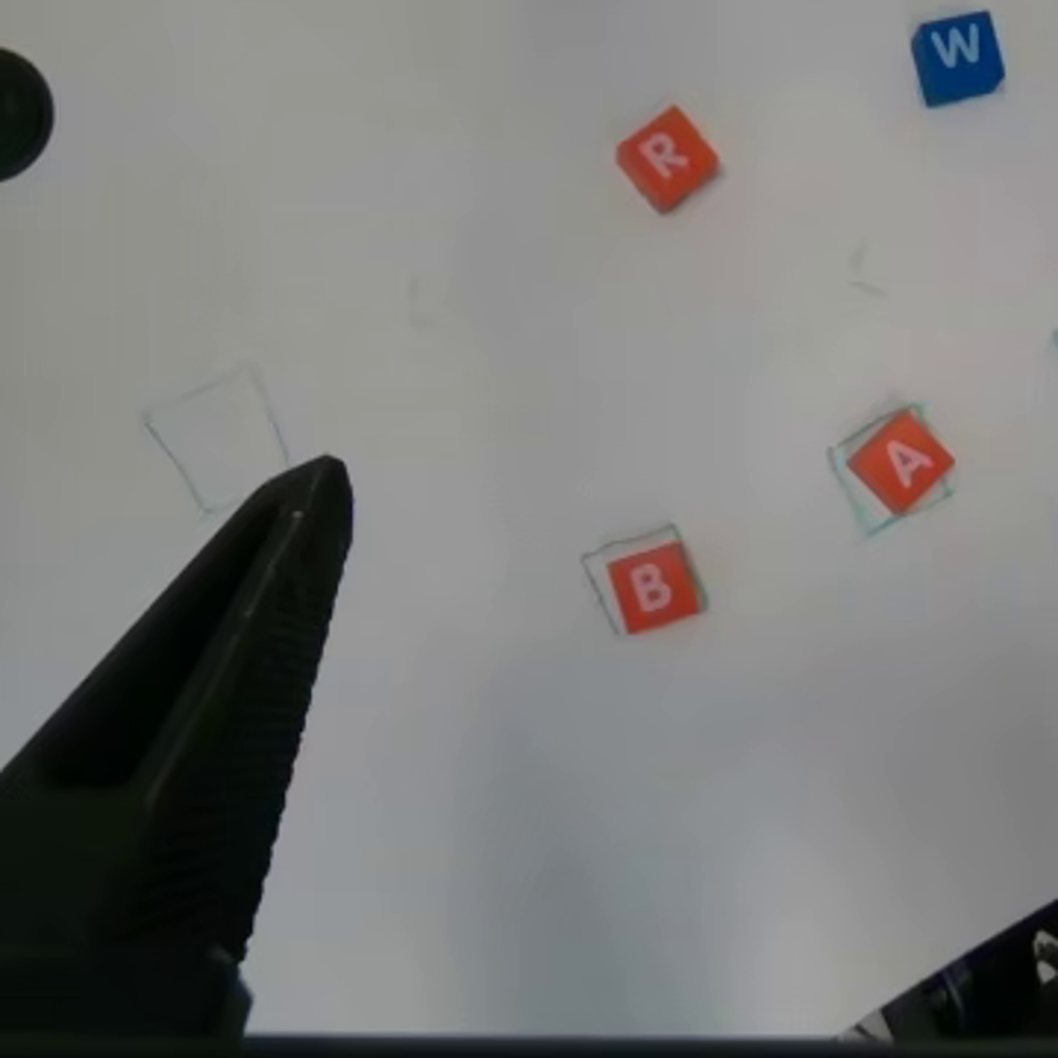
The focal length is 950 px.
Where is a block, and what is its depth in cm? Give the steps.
Pixel: (665, 157)
Endpoints: (635, 185), (700, 135)
Apparent size = √((700 − 635)² + (185 − 135)²) = 82 px
Real size ≈ 3.3 cm
Distance = focal length × real size ÷ apparent size = 950 × 3.3 ÷ 82 = 38.2 cm
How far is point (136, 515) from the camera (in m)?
0.390
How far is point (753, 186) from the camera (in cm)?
39.9
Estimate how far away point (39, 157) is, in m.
0.397
